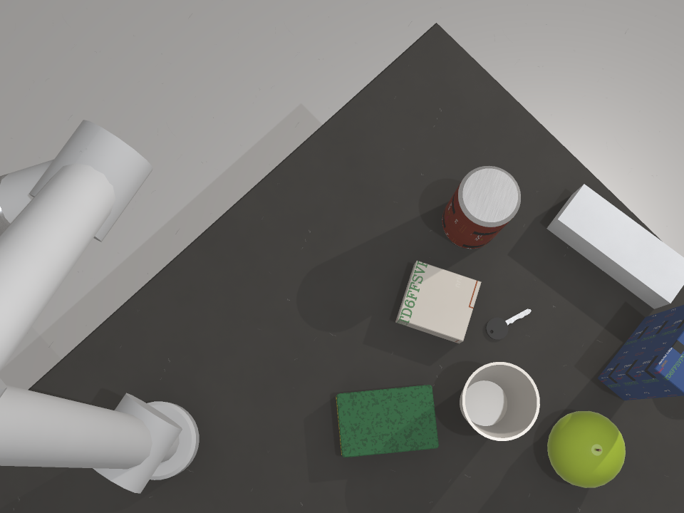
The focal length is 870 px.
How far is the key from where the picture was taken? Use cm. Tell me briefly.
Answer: Its depth is about 100.0 cm.
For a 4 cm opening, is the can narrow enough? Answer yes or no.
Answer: No
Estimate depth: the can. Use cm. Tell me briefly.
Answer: 90.3 cm from the camera.
